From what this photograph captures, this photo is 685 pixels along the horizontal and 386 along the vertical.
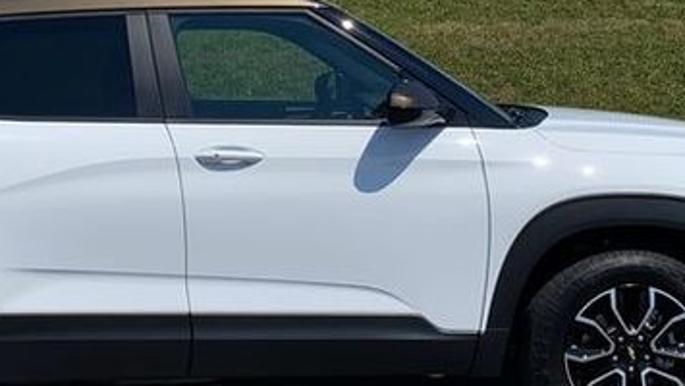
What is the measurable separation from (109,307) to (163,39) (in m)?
0.99

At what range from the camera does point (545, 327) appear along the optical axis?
4816mm

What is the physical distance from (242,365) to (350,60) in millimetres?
1175

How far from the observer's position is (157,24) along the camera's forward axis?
15.7 ft

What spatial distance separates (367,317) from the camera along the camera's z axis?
471 centimetres

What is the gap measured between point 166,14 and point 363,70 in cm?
75

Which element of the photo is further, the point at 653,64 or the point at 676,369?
the point at 653,64

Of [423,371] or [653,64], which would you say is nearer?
[423,371]

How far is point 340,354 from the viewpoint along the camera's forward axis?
470 cm

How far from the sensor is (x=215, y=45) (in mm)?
4870

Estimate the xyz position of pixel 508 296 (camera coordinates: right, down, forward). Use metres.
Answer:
(0.58, 0.36, 4.80)

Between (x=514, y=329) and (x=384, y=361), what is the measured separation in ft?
1.67

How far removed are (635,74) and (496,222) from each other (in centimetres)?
911

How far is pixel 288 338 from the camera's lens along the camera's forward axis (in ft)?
15.2

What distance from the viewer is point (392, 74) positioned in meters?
4.85

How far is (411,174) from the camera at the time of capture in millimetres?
4703

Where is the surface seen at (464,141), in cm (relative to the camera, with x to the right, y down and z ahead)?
(43, -18, 476)

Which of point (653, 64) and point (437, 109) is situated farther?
point (653, 64)

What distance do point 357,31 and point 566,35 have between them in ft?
35.7

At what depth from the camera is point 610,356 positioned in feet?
16.2

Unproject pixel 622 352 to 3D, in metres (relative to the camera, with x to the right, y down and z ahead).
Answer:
(1.00, 0.57, 4.93)
